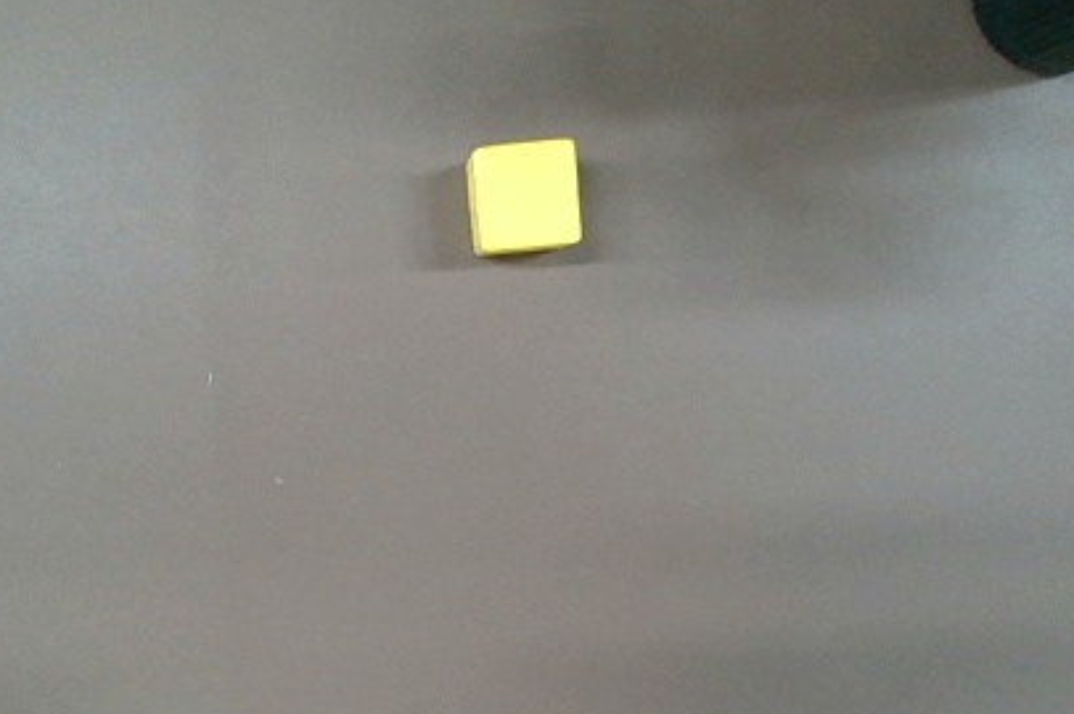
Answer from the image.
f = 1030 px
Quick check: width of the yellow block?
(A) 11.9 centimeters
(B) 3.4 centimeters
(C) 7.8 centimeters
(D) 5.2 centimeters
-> D
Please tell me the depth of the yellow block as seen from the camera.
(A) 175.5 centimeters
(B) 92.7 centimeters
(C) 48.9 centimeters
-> C
